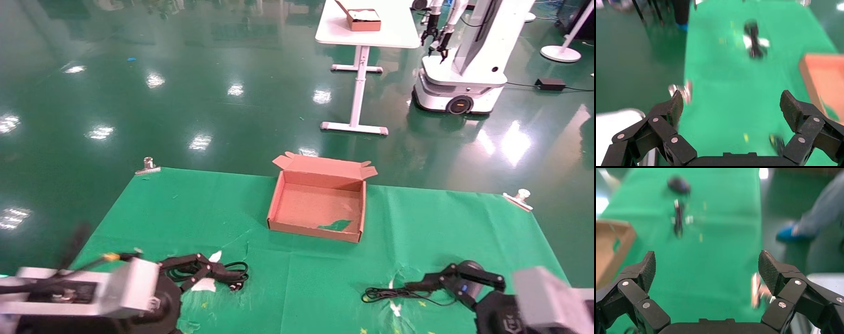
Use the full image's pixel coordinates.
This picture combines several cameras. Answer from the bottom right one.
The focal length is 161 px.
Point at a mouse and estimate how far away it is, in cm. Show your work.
Location: (679, 185)
Edge pixels: (667, 181), (691, 189)
Span in pixels = sqrt((691 - 667)^2 + (189 - 181)^2) = 25 px
Real span: about 9.2 cm
Depth = focal length * real span / span in pixels = 161 * 9.2 / 25 = 59.2 cm
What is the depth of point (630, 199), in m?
0.649
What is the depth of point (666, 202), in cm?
61.2
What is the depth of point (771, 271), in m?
0.129
